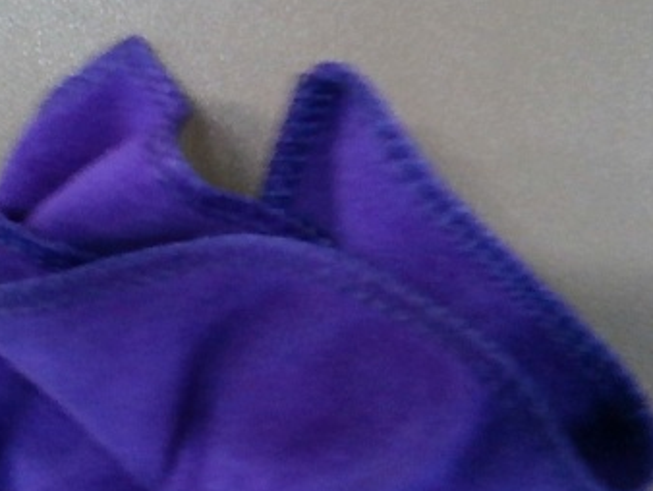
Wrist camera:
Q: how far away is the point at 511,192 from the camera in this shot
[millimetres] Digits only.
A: 152
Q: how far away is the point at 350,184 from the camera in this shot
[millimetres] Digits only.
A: 140
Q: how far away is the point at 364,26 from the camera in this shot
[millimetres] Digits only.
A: 147
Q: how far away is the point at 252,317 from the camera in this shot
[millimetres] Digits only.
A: 125
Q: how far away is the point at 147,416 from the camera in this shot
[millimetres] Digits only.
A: 127
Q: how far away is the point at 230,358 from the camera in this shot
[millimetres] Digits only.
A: 127
